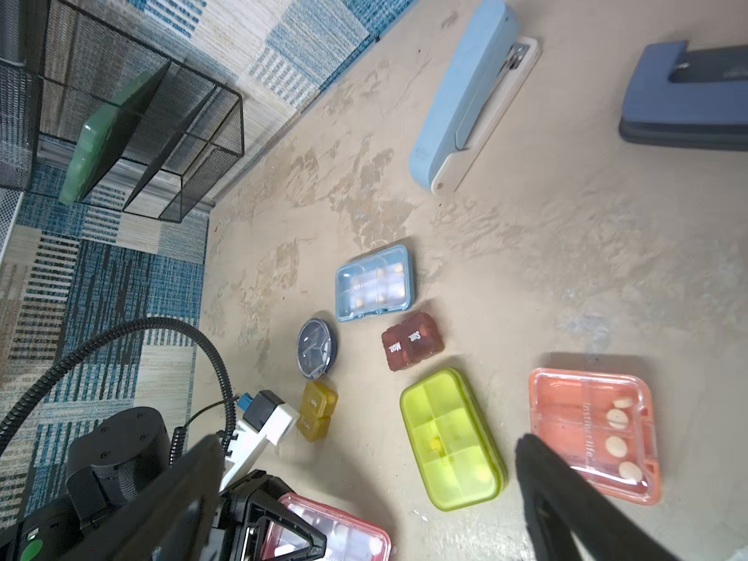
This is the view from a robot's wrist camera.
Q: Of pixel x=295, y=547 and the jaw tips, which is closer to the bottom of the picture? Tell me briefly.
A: Pixel x=295, y=547 is nearer the bottom of the picture than the jaw tips.
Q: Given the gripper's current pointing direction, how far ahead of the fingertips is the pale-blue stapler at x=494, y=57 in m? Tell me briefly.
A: I'd say 0.258 meters.
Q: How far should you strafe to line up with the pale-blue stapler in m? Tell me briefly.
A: That's 0.104 meters to the right.
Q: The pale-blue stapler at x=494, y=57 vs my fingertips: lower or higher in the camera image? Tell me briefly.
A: The pale-blue stapler at x=494, y=57 is higher in the camera image.
